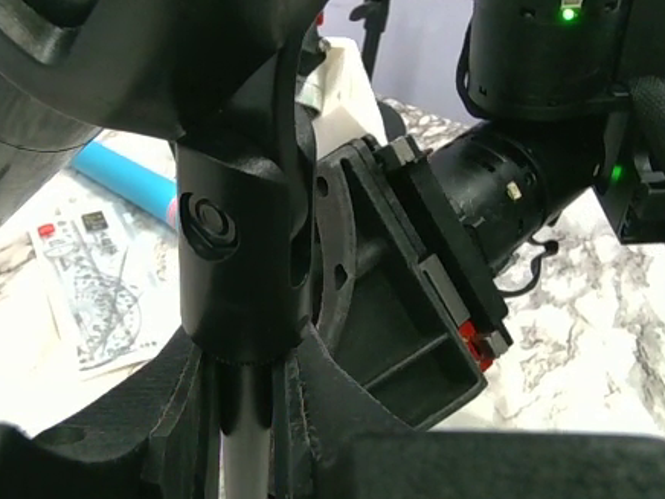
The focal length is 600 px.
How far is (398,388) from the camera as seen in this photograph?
215mm

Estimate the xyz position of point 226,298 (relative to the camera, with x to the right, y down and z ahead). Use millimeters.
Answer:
(-18, 8, 98)

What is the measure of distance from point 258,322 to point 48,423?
12.78 inches

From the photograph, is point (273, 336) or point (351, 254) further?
point (351, 254)

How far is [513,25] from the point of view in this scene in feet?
0.730

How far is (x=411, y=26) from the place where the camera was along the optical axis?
71.5cm

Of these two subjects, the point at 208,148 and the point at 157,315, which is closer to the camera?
the point at 208,148

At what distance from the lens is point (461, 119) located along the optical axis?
74.5 cm

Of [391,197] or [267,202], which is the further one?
[391,197]

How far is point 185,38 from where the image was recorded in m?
0.069

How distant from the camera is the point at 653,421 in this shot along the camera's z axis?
44.0 cm

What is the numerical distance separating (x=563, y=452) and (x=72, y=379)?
407mm

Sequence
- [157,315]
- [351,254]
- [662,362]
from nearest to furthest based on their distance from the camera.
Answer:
[351,254] → [157,315] → [662,362]

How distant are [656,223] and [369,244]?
12.7cm

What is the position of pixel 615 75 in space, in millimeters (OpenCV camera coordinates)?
(108, -67, 239)

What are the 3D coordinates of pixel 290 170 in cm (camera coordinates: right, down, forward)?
(-0.6, -1.2, 8.9)

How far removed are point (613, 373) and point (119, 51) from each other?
0.477 meters

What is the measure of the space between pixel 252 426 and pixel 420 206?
0.395ft

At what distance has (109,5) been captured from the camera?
6.7cm

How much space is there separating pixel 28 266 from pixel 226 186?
434 millimetres

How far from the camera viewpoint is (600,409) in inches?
17.32

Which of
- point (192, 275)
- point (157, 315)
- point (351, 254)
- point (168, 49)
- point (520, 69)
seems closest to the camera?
point (168, 49)

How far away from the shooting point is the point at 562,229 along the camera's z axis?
0.591 m
